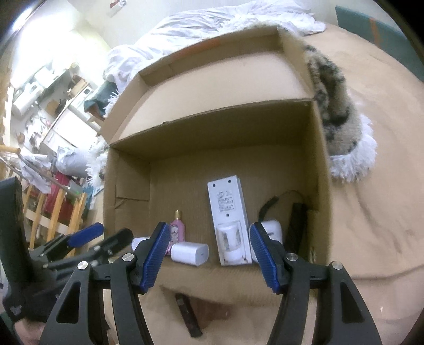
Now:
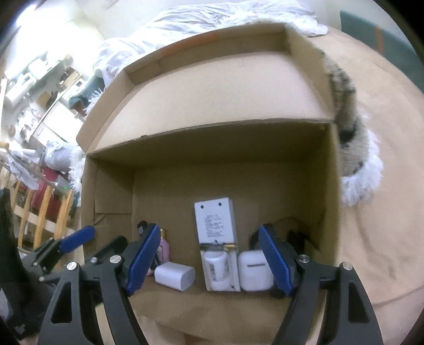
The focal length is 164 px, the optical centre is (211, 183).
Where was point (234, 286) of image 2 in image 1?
[246, 258]
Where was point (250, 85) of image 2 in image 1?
[248, 79]
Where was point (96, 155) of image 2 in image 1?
[119, 144]
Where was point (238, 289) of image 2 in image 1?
[249, 261]
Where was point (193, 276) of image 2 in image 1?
[207, 253]
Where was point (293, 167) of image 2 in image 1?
[292, 147]
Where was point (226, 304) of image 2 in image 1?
[238, 275]
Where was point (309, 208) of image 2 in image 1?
[308, 180]
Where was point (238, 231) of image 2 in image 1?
[247, 204]
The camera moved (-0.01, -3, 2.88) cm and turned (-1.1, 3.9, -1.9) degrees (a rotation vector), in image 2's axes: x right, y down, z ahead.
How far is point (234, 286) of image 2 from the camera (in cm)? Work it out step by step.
Same point in image 1: (246, 258)
Lens distortion: too large to triangulate
Estimated depth ≈ 17.2 cm
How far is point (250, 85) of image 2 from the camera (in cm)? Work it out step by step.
Same point in image 1: (248, 79)
Lens distortion: too large to triangulate
Estimated depth ≈ 12.8 cm
